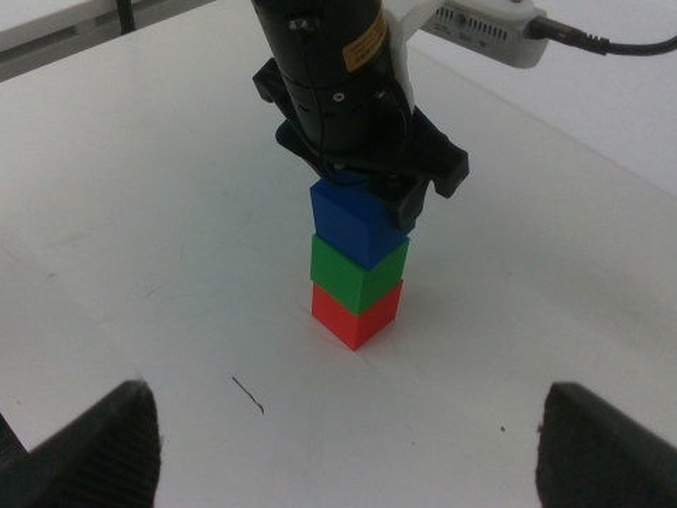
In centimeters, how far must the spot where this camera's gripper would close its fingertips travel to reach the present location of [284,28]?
18.5

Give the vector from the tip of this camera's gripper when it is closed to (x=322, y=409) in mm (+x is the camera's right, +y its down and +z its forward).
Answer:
(-15, 86, 360)

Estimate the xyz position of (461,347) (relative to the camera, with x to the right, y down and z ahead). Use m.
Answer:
(0.100, 0.076, 0.524)

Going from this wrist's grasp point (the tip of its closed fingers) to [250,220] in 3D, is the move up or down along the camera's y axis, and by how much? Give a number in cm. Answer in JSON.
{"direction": "up", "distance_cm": 6.3}

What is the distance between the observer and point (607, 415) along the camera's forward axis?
0.102 meters

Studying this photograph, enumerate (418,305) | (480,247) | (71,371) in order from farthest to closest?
(480,247)
(418,305)
(71,371)

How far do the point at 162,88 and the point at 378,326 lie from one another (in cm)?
39.9

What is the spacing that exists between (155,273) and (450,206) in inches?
11.48

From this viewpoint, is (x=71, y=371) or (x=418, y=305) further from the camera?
(x=418, y=305)

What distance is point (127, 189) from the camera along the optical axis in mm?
616

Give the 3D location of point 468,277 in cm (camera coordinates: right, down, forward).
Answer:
(11.7, 2.1, 57.9)

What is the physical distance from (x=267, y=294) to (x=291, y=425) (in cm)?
12.2

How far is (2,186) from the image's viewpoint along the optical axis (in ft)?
1.995

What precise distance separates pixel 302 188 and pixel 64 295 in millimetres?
242

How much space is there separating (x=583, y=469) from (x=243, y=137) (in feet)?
2.017

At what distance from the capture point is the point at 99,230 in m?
0.580

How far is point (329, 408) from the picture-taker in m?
0.480

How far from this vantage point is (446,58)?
0.804m

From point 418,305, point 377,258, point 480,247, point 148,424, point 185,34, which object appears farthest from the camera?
point 185,34

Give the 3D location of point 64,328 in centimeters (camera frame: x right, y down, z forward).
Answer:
(-22.2, 6.0, 51.1)

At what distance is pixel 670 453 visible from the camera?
0.091 meters

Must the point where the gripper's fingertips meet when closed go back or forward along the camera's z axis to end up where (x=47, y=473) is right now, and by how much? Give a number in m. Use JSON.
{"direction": "back", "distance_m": 0.038}

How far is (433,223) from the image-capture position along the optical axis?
62.1 centimetres

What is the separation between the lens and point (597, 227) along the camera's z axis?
63.6 centimetres

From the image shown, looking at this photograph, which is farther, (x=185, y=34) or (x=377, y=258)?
(x=185, y=34)

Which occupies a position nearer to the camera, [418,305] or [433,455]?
[433,455]

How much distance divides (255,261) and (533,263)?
257 mm
